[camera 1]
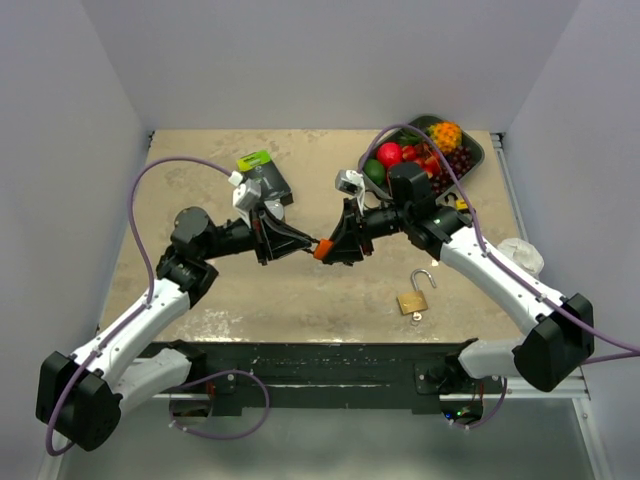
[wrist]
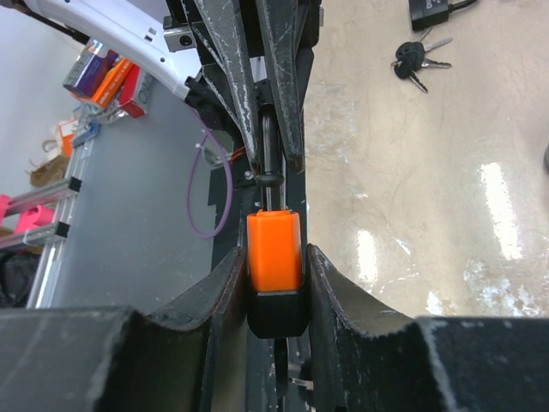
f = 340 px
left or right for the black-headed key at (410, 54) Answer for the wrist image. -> Looks like right.
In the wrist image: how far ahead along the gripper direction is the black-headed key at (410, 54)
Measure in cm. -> I'd say 36.9 cm.
